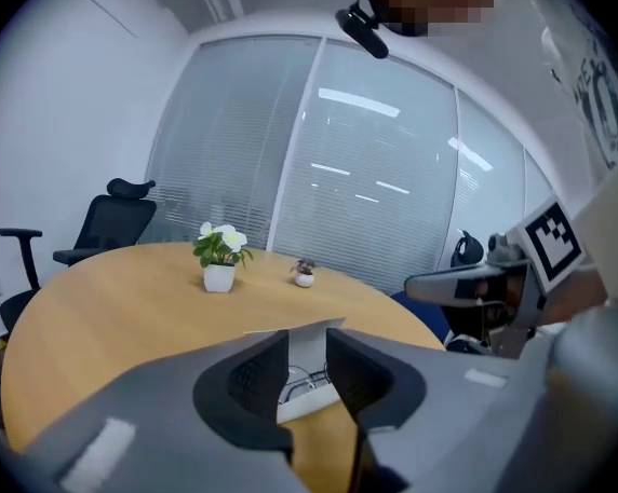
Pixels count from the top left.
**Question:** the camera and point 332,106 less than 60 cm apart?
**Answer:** No

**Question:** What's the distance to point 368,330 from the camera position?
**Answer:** About 33.1 cm

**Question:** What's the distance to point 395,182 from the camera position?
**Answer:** About 89.5 cm

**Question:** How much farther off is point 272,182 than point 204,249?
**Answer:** About 61.0 cm

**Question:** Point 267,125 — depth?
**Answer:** About 86.0 cm

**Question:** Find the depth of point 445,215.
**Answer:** About 91.3 cm

